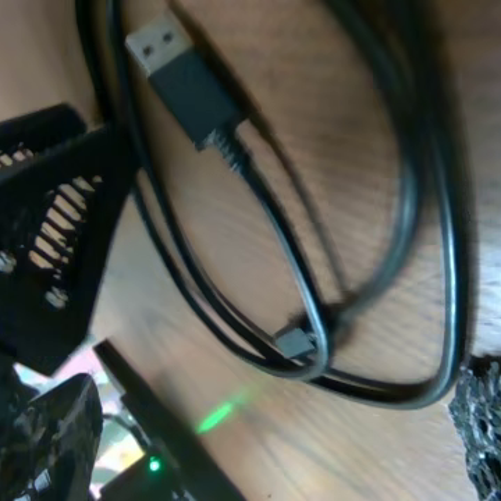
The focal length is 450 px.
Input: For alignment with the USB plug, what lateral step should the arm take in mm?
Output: 19 left
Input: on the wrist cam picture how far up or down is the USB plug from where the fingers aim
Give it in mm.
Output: 58 up
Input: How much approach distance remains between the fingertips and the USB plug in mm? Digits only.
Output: 38
